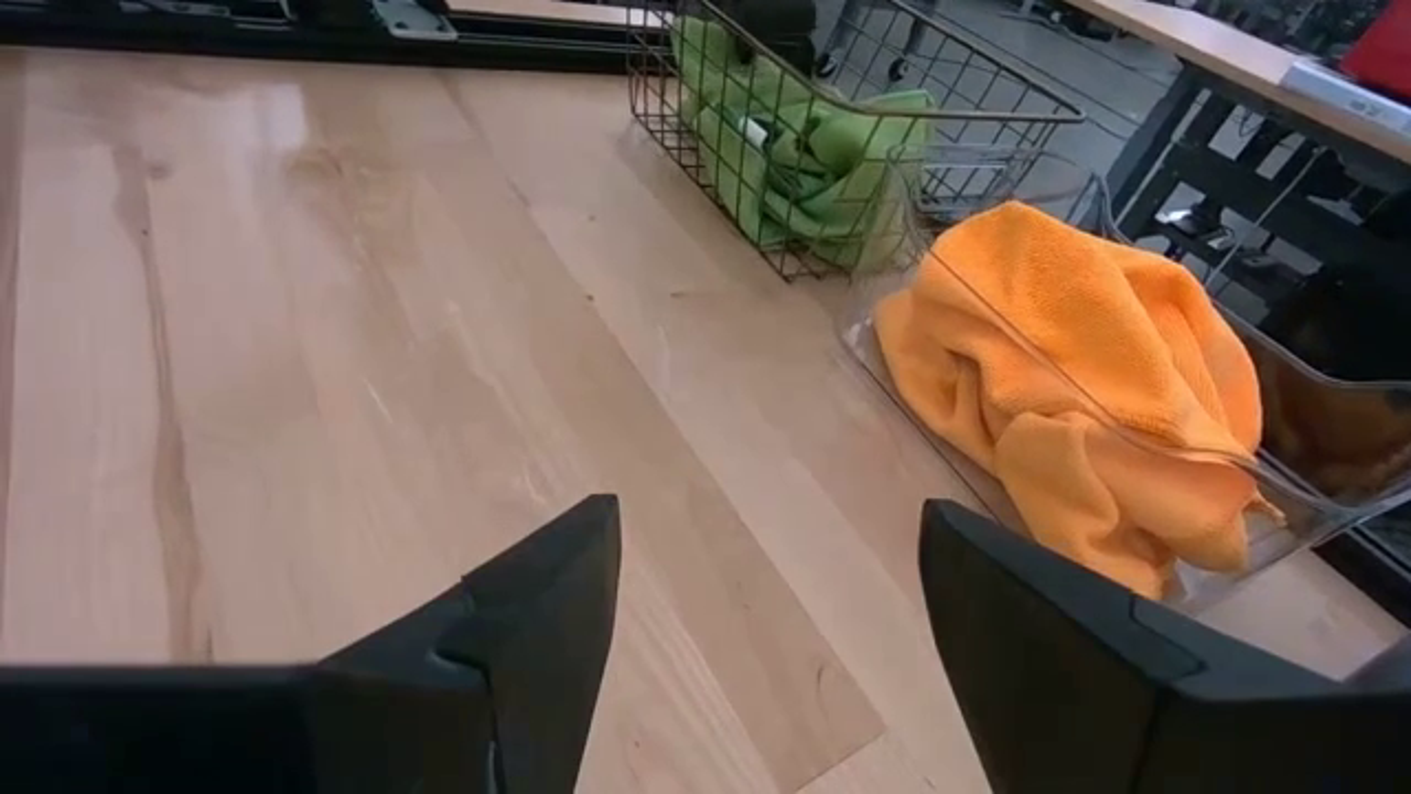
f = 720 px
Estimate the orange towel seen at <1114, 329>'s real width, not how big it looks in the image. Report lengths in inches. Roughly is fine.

8

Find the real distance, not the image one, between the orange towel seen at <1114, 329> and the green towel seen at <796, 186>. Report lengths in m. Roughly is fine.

0.21

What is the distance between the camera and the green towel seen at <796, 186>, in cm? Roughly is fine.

44

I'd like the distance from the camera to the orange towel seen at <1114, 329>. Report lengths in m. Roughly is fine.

0.31

